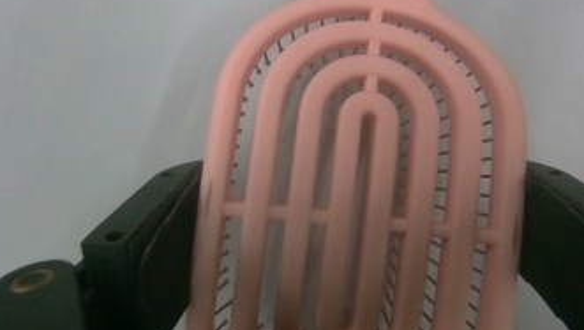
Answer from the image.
Q: What's the distance from my viewpoint to pixel column 473, row 165? Tell me briefly.
A: About 0.076 metres.
Q: From where this photo was taken, how far away is pixel column 394, row 99? Answer in a sentence.
A: It's about 0.093 metres away.
Q: The pink hairbrush at column 367, row 175 is how far from the camera? Tell me briefly.
A: Somewhere near 0.081 metres.
Q: So how far away from us is pixel column 408, row 41 in this picture? Answer in a sentence.
A: That's 0.082 metres.
Q: Depth of pixel column 247, row 232 from the viewer? Tell me briefly.
A: About 0.080 metres.
